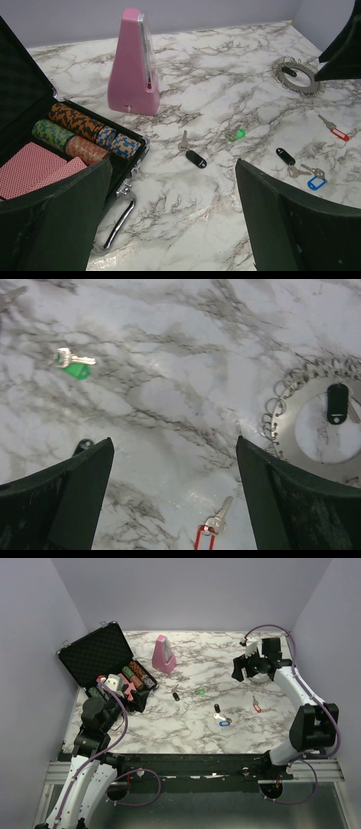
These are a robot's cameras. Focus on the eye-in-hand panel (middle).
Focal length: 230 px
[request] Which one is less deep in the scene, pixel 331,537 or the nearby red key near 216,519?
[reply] pixel 331,537
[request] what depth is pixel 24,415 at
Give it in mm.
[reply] 303mm
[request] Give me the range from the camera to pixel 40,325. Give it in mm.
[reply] 297mm
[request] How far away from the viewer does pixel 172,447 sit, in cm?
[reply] 28.8cm
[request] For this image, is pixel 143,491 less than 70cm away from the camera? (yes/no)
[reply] yes
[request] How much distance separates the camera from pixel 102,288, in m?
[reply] 0.288m
